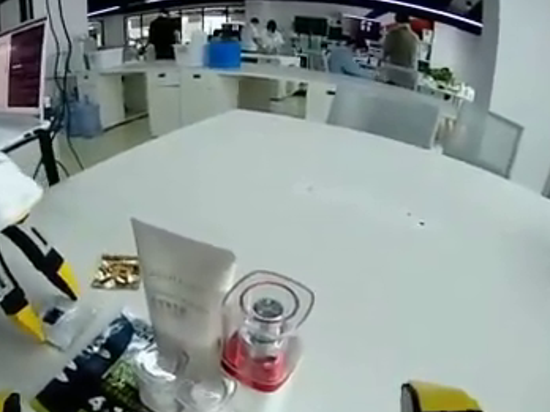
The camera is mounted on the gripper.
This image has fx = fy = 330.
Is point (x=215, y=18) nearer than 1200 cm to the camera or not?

Yes

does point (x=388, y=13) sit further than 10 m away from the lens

No

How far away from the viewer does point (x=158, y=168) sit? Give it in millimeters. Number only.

697

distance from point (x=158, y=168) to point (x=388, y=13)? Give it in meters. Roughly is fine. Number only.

5.78

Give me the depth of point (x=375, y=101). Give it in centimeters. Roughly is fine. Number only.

121

